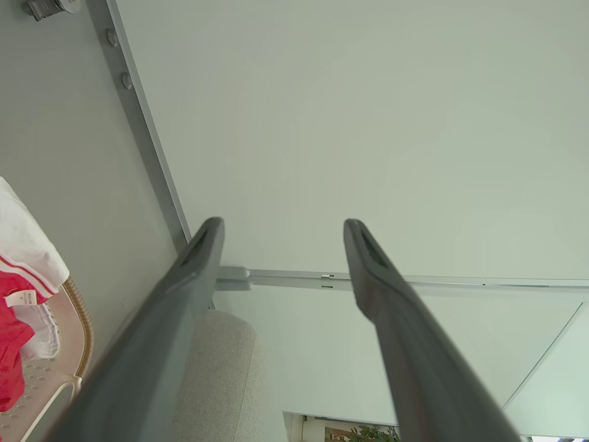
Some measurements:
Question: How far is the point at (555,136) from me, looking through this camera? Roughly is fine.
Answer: Roughly 61 cm.

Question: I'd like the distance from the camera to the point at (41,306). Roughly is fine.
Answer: Roughly 39 cm.

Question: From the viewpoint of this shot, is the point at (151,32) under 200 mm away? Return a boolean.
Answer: False

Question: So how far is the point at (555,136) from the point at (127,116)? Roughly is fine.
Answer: Roughly 94 cm.

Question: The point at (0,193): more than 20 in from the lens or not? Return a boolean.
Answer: False

